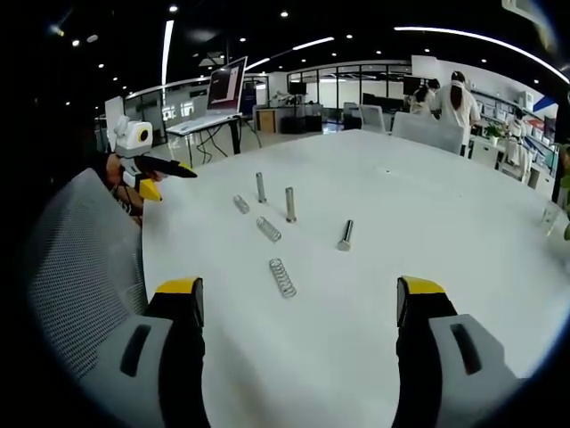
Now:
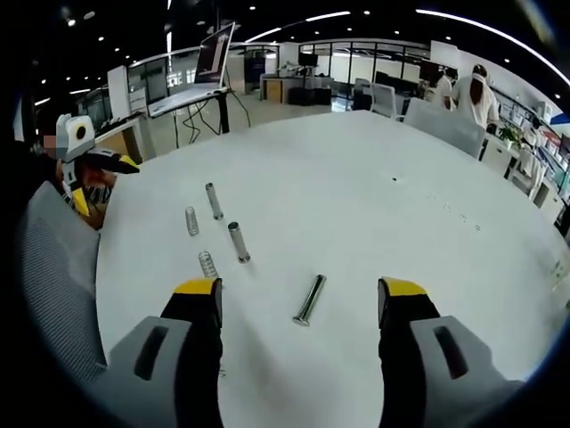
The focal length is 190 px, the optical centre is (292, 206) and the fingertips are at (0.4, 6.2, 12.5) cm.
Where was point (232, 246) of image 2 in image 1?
[280, 215]
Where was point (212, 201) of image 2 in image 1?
[259, 188]
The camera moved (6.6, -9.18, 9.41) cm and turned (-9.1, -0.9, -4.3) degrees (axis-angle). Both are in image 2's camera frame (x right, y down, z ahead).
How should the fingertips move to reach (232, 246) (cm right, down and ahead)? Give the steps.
Same point in image 1: (280, 215)
Lens distortion: small
Without the rotation = (280, 215) rotated by (9.1, 0.9, 4.3) degrees = (283, 184)
Shift in y = 184 − 246 = -62 px
Pixels from centre = 184 − 206 = -22 px
Depth = (focal length × move down − pixels from centre × move ahead) / shift = (190 × (-9.18) − (-22) × 9.41) / (-62) = (-1744.2 − (-207.02)) / (-62) = -1537.18 / (-62) = 24.8 cm
Right of the camera ≈ -8.2 cm
Down from the camera ≈ 5.4 cm
From the fingertips = (right, down, depth) − fingertips = (-8.2, 5.4, 24.8) − (0.4, 6.2, 12.5) = (-8.6, -0.8, 12.3) cm
Would the fingertips close on that exact spot? no
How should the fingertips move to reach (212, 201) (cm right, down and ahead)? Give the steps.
Same point in image 1: (259, 188)
Lens distortion: too large to triangulate
Depth ≈ 25.4 cm
Right of the camera ≈ -11.4 cm
Down from the camera ≈ -0.7 cm
From the fingertips = (right, down, depth) − fingertips = (-11.4, -0.7, 25.4) − (0.4, 6.2, 12.5) = (-11.8, -6.9, 12.9) cm
Would the fingertips close on that exact spot? no
